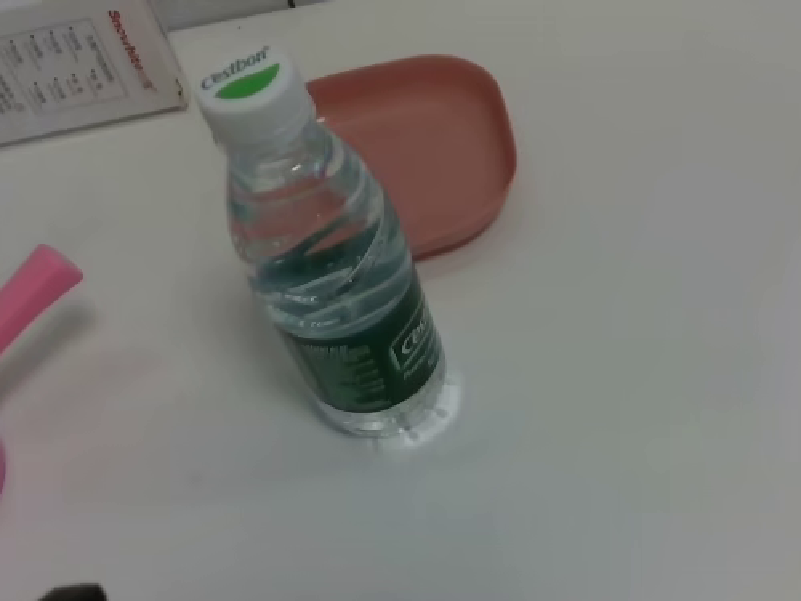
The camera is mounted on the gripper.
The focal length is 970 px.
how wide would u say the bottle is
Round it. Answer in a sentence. The real-world width of the bottle is close to 5cm.
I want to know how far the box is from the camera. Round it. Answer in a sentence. In camera coordinates, the box has a depth of 49cm.
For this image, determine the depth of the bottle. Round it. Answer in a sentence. From the viewpoint of this photo, the bottle is 30cm away.
